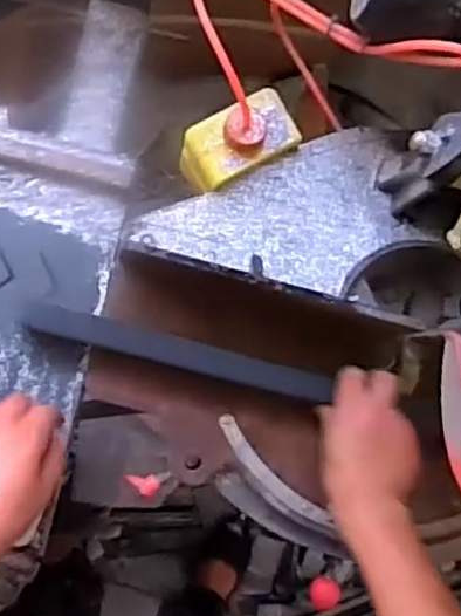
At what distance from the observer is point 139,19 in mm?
776

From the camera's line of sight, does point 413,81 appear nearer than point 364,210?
No

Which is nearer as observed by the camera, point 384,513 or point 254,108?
point 384,513

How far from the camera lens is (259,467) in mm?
703

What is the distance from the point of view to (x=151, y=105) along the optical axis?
50.70 inches

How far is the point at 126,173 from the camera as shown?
70.3 cm

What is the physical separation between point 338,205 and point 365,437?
228 millimetres

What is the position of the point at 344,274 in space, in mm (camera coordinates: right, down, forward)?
(104, -30, 694)

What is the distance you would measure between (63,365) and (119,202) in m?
0.166

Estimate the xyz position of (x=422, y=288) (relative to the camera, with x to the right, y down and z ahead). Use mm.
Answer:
(191, -18, 755)

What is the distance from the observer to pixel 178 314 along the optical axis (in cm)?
69.3

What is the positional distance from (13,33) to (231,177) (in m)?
0.677

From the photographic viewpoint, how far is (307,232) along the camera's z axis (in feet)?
2.351

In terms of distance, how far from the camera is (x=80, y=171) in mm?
692

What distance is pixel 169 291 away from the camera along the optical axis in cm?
69.1

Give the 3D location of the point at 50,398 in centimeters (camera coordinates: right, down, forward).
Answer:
(-17.0, 8.6, 69.0)

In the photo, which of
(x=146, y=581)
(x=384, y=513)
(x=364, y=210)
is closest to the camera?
(x=384, y=513)

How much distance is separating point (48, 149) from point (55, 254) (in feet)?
0.319

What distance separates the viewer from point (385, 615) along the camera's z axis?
0.539 metres

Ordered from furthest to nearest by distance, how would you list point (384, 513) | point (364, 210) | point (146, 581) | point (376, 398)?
1. point (146, 581)
2. point (364, 210)
3. point (376, 398)
4. point (384, 513)

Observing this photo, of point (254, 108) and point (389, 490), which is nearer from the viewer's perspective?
point (389, 490)

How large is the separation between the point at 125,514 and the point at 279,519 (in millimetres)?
712

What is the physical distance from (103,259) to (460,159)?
1.066 feet
